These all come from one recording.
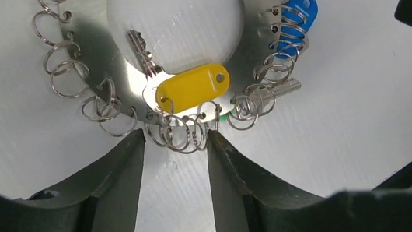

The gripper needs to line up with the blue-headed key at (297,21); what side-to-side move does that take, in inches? 3.4 inches right
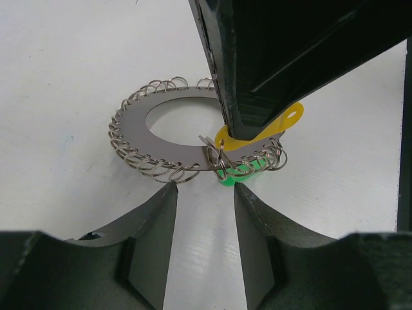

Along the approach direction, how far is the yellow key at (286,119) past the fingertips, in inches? approximately 0.7 inches
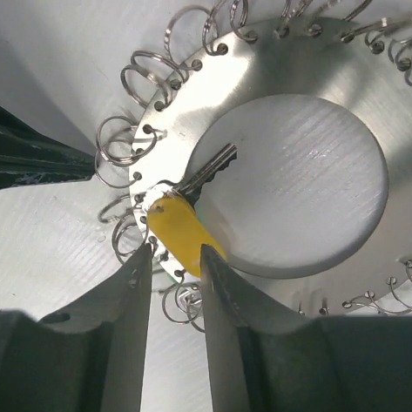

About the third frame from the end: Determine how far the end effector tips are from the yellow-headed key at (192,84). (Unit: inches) approximately 2.0 inches
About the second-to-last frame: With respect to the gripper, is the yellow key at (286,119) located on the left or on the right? right
